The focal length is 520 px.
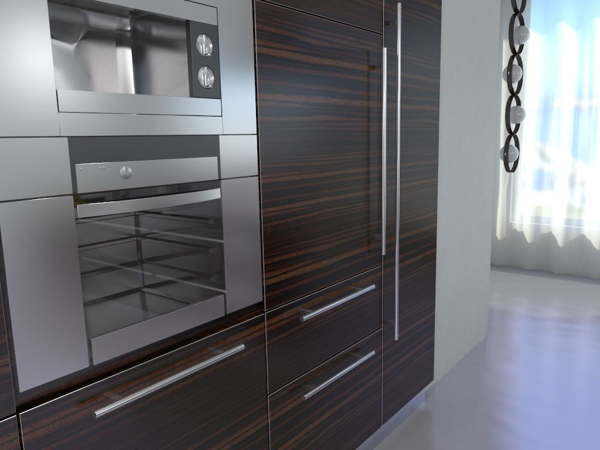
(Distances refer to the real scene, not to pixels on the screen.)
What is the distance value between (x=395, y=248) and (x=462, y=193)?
3.54ft

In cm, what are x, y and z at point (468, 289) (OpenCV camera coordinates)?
(112, 43, 346)

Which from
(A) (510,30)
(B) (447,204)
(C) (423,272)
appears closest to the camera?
(C) (423,272)

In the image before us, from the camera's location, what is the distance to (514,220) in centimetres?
572

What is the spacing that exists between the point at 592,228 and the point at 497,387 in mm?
2941

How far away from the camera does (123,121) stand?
1.27 meters

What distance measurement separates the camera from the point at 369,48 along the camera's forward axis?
212 centimetres

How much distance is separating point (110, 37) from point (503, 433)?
8.12 ft

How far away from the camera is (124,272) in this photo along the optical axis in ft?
4.29

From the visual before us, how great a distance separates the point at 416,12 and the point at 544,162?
363cm

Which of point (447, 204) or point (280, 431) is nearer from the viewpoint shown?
point (280, 431)

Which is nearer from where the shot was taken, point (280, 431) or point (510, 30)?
point (280, 431)

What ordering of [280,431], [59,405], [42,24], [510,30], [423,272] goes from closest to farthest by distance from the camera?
[42,24] → [59,405] → [280,431] → [423,272] → [510,30]

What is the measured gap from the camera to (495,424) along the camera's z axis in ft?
8.78

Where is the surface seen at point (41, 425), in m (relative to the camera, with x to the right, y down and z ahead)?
(-0.58, 0.45, 1.17)

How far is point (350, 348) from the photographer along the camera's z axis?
2207 mm

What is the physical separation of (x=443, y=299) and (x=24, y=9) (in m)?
2.67

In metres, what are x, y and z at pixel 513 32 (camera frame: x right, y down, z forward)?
(1.85, -1.67, 4.50)

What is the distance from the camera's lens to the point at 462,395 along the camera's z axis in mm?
2983

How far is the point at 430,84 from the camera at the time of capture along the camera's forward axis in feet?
8.53

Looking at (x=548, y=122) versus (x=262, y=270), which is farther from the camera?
(x=548, y=122)

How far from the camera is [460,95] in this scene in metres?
3.08

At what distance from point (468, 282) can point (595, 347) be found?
106 cm
